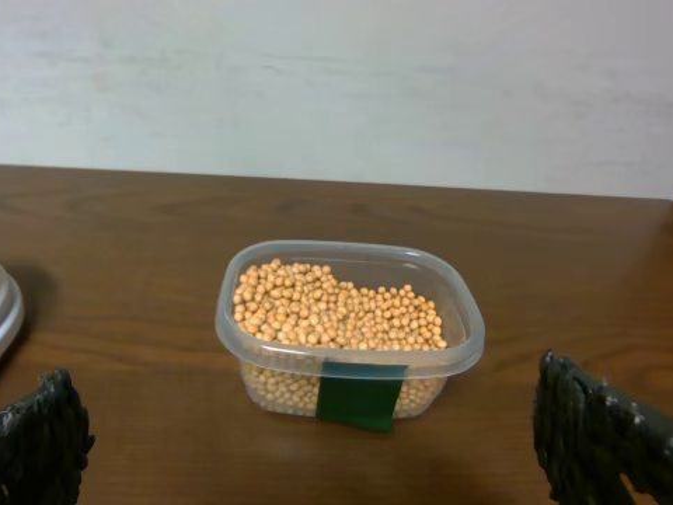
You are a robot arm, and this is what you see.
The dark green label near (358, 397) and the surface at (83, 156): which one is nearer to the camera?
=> The dark green label near (358, 397).
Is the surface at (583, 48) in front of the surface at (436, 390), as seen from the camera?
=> Nope.
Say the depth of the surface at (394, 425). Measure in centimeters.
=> Approx. 29.9 cm.
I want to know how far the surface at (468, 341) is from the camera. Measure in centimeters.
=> Approx. 26.5 cm.
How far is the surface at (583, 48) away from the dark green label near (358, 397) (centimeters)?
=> Approx. 53.7 cm.
